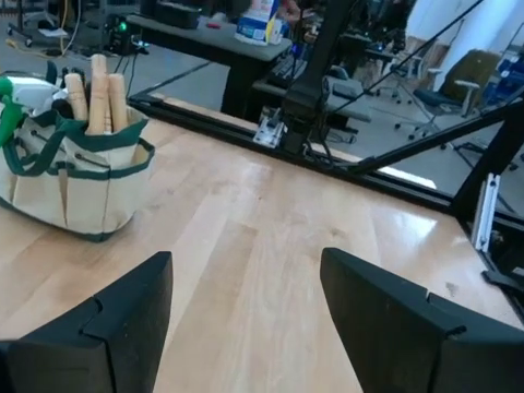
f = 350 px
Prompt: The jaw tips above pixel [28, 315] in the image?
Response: yes

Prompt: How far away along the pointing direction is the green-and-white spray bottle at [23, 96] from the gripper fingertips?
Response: 0.267m

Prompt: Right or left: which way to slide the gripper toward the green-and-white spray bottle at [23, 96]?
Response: left

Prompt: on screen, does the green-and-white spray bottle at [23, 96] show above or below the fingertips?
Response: above

